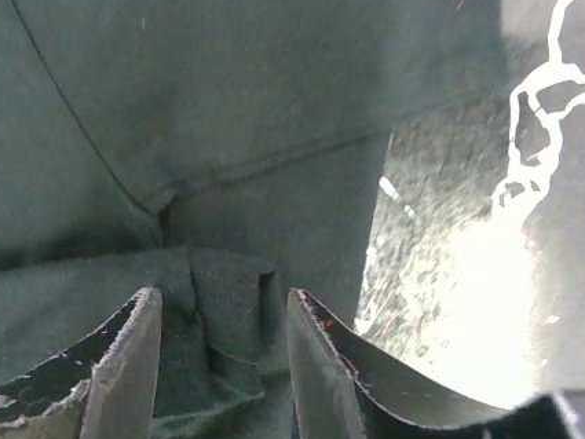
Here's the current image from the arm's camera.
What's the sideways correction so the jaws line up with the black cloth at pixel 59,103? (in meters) That's 0.051 m to the left.
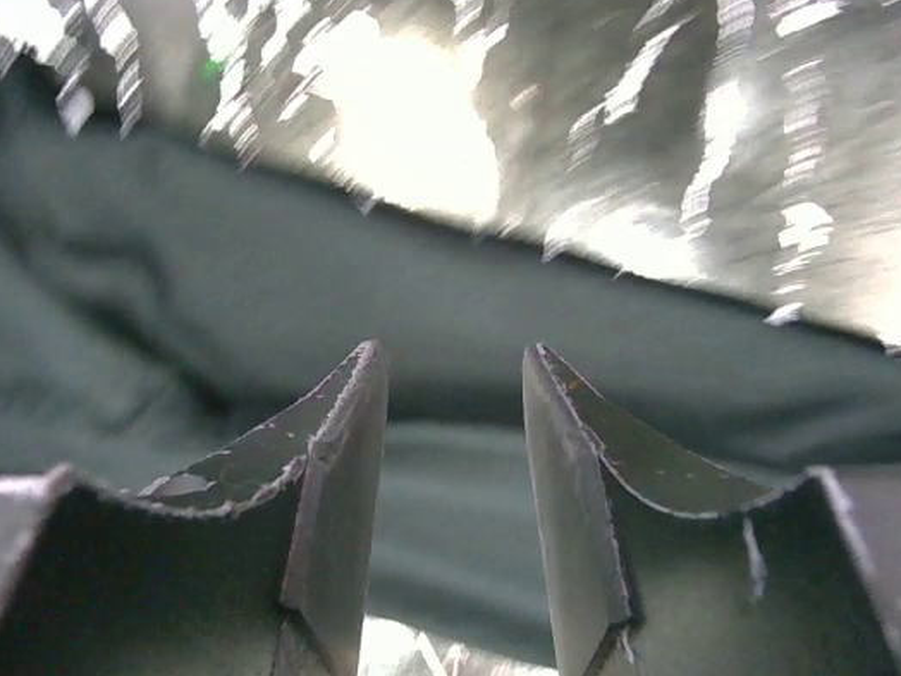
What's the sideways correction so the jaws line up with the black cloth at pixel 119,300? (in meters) That's 0.142 m to the left.
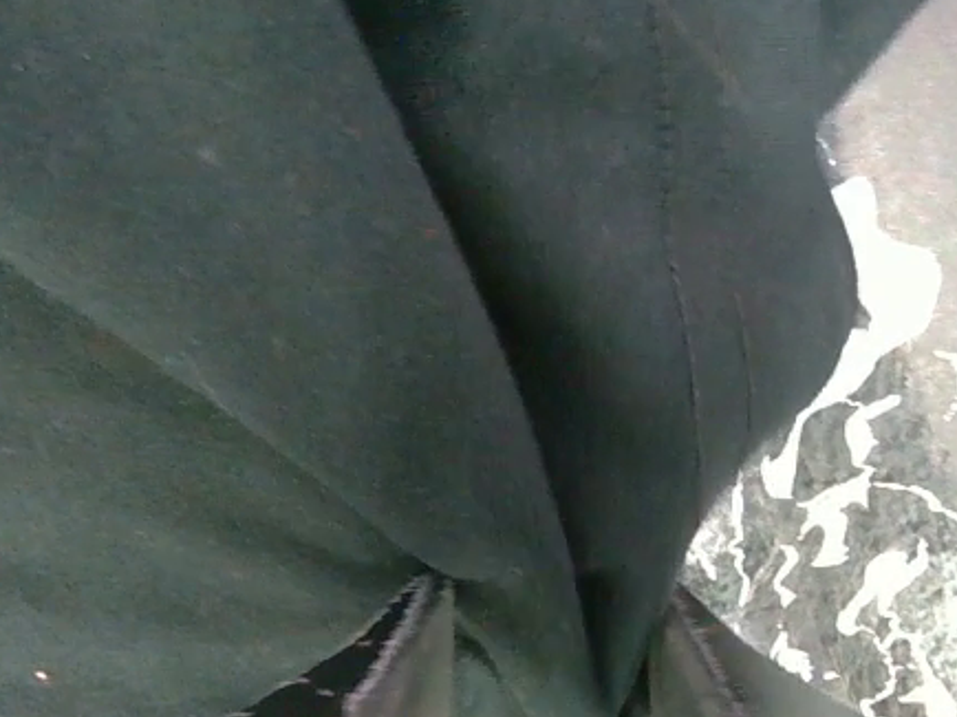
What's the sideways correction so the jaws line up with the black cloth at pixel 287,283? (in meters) That's 0.033 m to the left.
